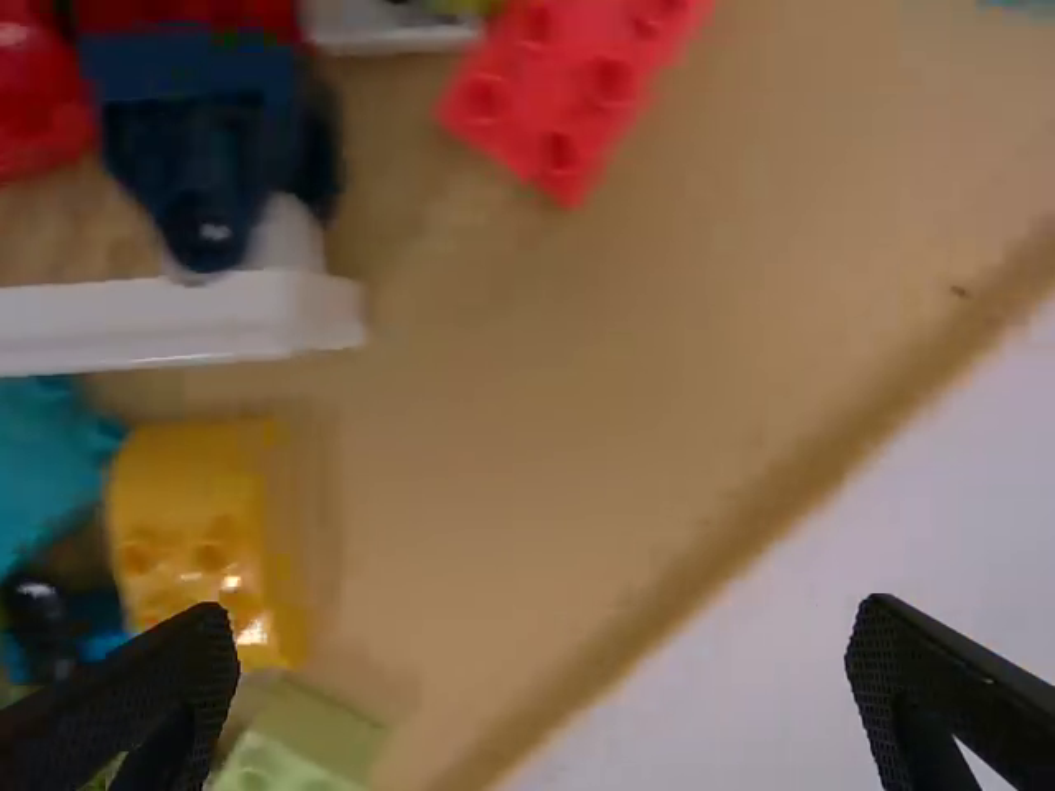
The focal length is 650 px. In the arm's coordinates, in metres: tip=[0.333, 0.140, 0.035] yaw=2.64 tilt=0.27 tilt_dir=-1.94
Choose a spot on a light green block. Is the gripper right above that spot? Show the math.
Light green block: at (304, 742)
Spot straight below the gripper: (553, 497)
Gap right in the image ≈ -0.061 m
Gap up in the image ≈ -0.061 m
Image right, in the arm's axes = (cos(yaw), sin(yaw)) = (cos(2.64), sin(2.64)) = (-0.877, 0.481)
Image up, in the arm's axes = (-sin(yaw), cos(yaw)) = (-0.481, -0.877)
Move = gap right × image right + gap up × image up = -0.061 × (-0.877, 0.481) + (-0.061) × (-0.481, -0.877) = (0.083, 0.024) m
New position = tip + move = (0.333, 0.140) + (0.083, 0.024) = (0.416, 0.164) m
Length of the move = √(0.083² + 0.024²) = 0.086 m
Lined up (within 0.02 m)? 0.086 ≥ 0.02, so no
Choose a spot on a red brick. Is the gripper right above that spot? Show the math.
Red brick: at (562, 83)
Spot straight below the gripper: (553, 497)
Gap right in the image ≈ 0.003 m
Gap up in the image ≈ 0.088 m
Image right, in the arm's axes = (cos(yaw), sin(yaw)) = (cos(2.64), sin(2.64)) = (-0.877, 0.481)
Image up, in the arm's axes = (-sin(yaw), cos(yaw)) = (-0.481, -0.877)
Move = gap right × image right + gap up × image up = 0.003 × (-0.877, 0.481) + 0.088 × (-0.481, -0.877) = (-0.045, -0.076) m
New position = tip + move = (0.333, 0.140) + (-0.045, -0.076) = (0.288, 0.064) m
Length of the move = √((-0.045)² + (-0.076)²) = 0.088 m
Lined up (within 0.02 m)? 0.088 ≥ 0.02, so no
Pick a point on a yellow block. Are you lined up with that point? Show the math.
Yellow block: at (188, 521)
Spot straight below the gripper: (553, 497)
Gap right in the image ≈ -0.077 m
Gap up in the image ≈ 0.001 m
Image right, in the arm's axes = (cos(yaw), sin(yaw)) = (cos(2.64), sin(2.64)) = (-0.877, 0.481)
Image up, in the arm's axes = (-sin(yaw), cos(yaw)) = (-0.481, -0.877)
Move = gap right × image right + gap up × image up = -0.077 × (-0.877, 0.481) + 0.001 × (-0.481, -0.877) = (0.067, -0.038) m
New position = tip + move = (0.333, 0.140) + (0.067, -0.038) = (0.400, 0.102) m
Length of the move = √(0.067² + (-0.038)²) = 0.077 m
Lined up (within 0.02 m)? 0.077 ≥ 0.02, so no
